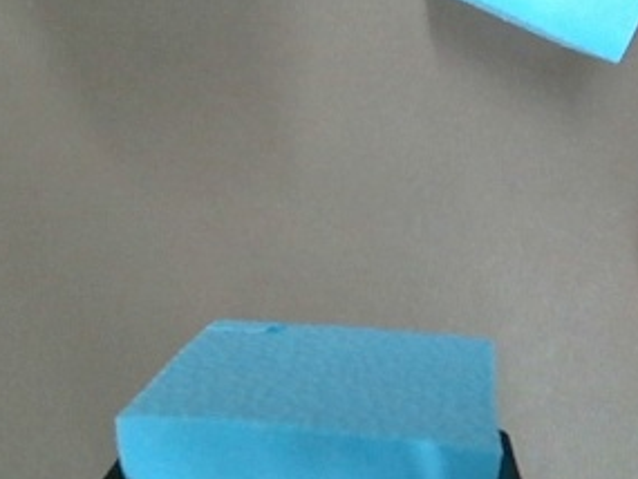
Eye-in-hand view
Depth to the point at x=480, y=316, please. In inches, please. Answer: approx. 13.6 inches
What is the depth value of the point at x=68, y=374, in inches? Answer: approx. 13.9 inches
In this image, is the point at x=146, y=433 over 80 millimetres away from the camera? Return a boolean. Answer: true
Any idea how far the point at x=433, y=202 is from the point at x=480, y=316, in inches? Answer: approx. 2.0 inches
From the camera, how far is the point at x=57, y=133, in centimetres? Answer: approx. 32.2 centimetres
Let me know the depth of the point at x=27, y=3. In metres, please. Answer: approx. 0.308 metres
